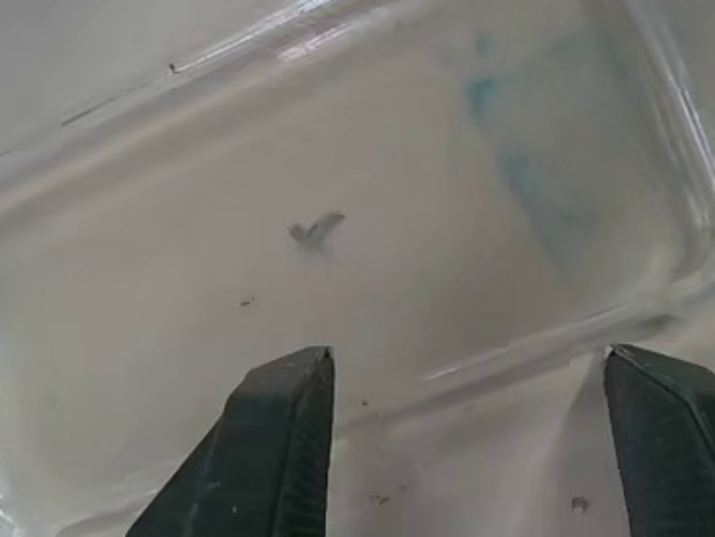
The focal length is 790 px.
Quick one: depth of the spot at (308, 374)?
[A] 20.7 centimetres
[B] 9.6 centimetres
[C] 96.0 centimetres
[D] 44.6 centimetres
[B]
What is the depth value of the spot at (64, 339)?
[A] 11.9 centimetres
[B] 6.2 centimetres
[A]
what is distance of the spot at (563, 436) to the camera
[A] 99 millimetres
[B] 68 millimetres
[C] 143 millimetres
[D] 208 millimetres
[A]
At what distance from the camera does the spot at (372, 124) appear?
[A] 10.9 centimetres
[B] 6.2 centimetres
[A]
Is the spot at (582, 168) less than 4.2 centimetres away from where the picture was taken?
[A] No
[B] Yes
[A]
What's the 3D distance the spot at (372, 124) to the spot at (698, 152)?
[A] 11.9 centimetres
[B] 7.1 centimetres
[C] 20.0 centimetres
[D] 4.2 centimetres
[D]
